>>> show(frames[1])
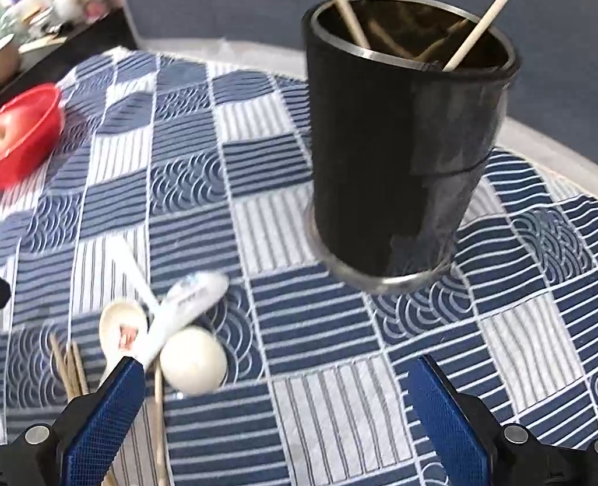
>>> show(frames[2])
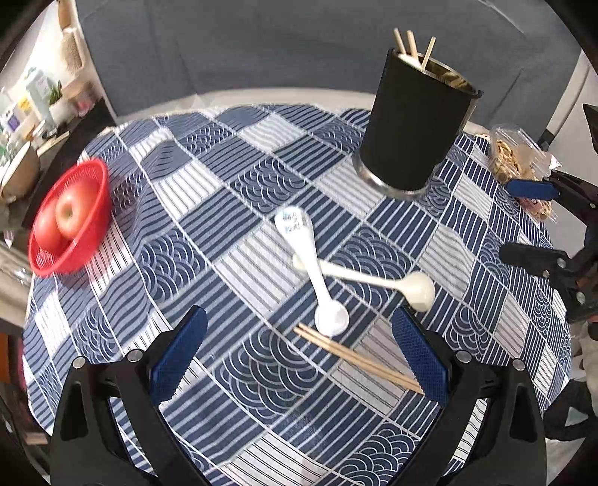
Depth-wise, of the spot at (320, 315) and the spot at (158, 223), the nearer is the spot at (320, 315).
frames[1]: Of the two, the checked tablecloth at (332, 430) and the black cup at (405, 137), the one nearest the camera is the black cup.
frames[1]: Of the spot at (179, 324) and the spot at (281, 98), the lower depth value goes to the spot at (179, 324).
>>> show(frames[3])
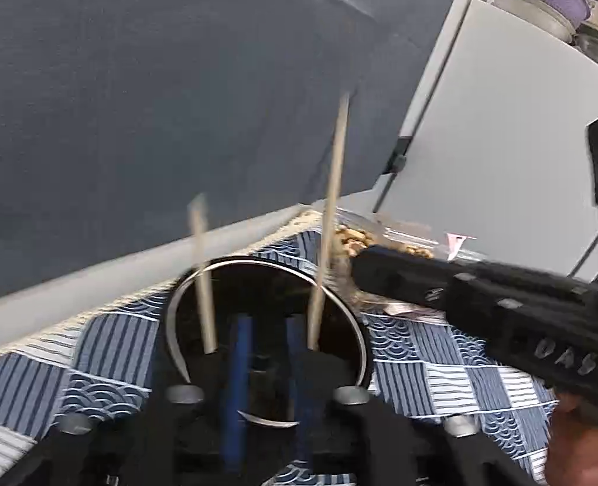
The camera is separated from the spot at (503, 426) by 0.364 m.
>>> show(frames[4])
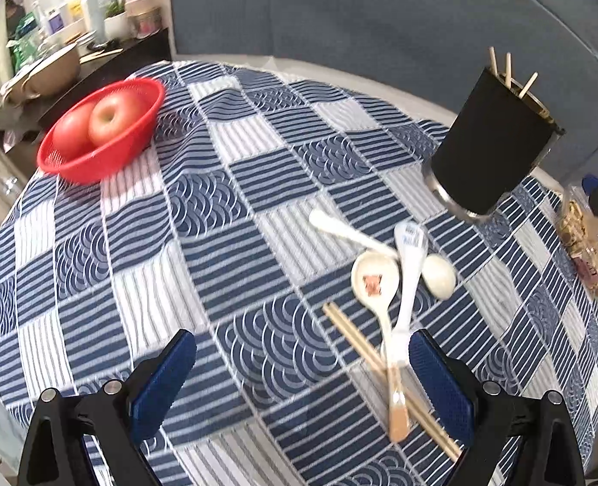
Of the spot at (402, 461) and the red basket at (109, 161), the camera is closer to the spot at (402, 461).
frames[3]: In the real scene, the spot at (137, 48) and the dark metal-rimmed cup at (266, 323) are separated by 0.220 m, point to point.
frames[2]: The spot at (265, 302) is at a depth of 0.204 m.
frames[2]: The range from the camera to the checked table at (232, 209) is 0.249 m.
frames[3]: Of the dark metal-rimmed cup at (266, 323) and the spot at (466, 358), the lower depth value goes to the dark metal-rimmed cup at (266, 323).
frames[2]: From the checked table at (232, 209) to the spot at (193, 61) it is 0.333 m.
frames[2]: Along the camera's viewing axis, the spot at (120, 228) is 0.230 m out.
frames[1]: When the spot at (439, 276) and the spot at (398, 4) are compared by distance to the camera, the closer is the spot at (398, 4).
